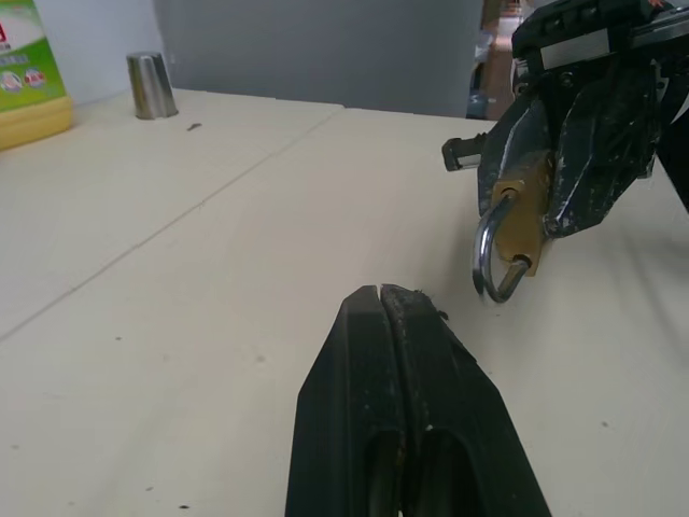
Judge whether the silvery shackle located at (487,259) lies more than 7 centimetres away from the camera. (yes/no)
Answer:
Yes.
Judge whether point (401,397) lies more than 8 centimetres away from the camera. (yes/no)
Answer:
No.
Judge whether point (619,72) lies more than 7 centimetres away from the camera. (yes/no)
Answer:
Yes.
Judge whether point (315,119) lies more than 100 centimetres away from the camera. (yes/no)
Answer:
No.
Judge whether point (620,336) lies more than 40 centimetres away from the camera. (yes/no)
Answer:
No.
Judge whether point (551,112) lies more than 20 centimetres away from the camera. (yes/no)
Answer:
No.
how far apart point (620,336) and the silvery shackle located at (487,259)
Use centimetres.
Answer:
About 16.9 centimetres.
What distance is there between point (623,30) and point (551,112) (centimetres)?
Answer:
About 3.0 centimetres.
